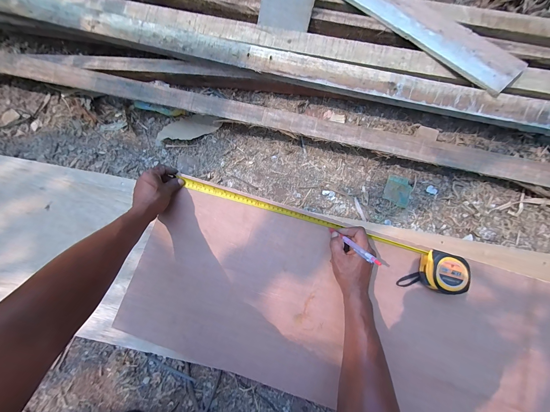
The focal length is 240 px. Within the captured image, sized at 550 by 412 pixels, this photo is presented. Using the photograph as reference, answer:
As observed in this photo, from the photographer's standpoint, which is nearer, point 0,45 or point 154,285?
point 154,285

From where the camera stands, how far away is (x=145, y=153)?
0.63m

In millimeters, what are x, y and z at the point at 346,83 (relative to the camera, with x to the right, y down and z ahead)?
(170, -290, 559)

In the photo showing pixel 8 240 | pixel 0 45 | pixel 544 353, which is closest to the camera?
pixel 544 353

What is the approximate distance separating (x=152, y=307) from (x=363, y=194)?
52.5 cm

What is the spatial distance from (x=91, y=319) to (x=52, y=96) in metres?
0.64

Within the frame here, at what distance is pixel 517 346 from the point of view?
44.3 cm

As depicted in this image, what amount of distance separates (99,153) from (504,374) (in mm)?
1021

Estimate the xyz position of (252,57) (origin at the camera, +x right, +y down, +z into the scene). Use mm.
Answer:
(-55, -358, 566)

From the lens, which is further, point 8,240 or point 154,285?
point 8,240

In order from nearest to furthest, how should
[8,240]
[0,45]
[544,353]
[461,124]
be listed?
1. [544,353]
2. [8,240]
3. [461,124]
4. [0,45]

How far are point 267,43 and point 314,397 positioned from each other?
2.595 ft

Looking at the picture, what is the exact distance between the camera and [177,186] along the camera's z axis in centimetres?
52.0

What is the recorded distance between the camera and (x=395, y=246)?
1.619 feet

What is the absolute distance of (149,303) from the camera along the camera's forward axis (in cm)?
47.3

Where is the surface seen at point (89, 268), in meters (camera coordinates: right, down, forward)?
(-0.234, 0.078, 0.297)

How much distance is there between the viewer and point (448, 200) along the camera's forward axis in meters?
0.58

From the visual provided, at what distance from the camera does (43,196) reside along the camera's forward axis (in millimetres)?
545

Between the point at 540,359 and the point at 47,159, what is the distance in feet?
3.88

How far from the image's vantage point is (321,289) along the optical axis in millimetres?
477

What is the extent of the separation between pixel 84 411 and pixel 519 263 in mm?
919

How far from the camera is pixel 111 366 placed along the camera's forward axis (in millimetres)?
484

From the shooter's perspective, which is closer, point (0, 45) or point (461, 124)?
point (461, 124)
